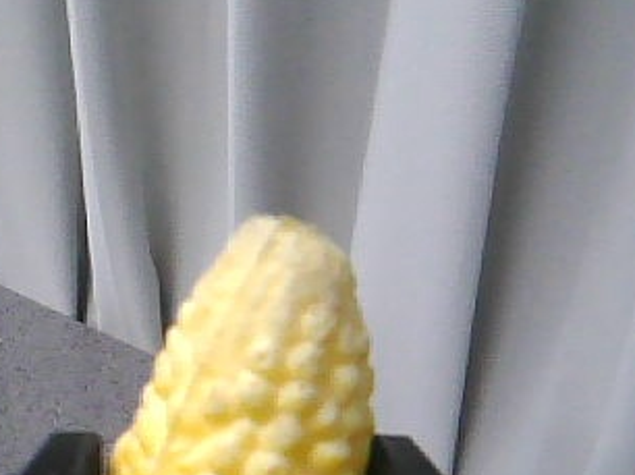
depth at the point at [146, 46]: 26.8 in
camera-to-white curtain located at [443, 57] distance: 21.7 in
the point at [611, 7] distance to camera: 20.8 in
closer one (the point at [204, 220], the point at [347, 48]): the point at [347, 48]
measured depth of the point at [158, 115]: 28.1 in
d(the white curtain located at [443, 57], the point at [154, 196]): 10.9 in
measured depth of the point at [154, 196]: 29.4 in
